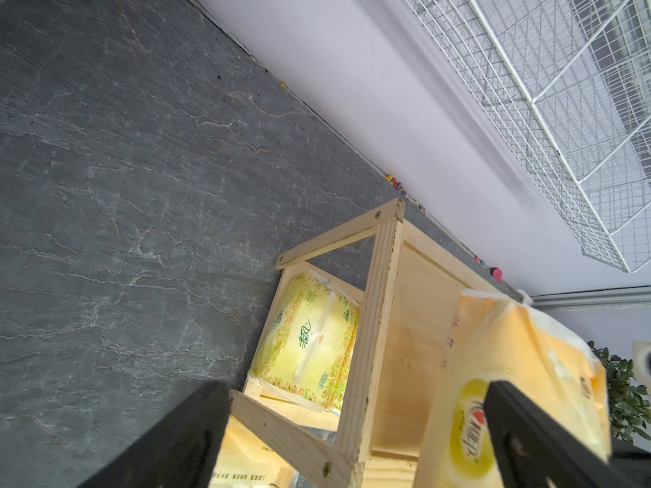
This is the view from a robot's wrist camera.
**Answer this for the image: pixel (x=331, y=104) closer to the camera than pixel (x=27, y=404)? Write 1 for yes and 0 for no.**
0

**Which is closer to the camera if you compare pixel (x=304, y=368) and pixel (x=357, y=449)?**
pixel (x=357, y=449)

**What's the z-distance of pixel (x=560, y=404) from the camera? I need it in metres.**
0.121

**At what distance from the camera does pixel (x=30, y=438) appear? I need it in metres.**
0.249

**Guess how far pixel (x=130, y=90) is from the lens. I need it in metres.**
0.341

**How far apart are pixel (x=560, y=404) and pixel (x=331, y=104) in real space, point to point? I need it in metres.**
0.486

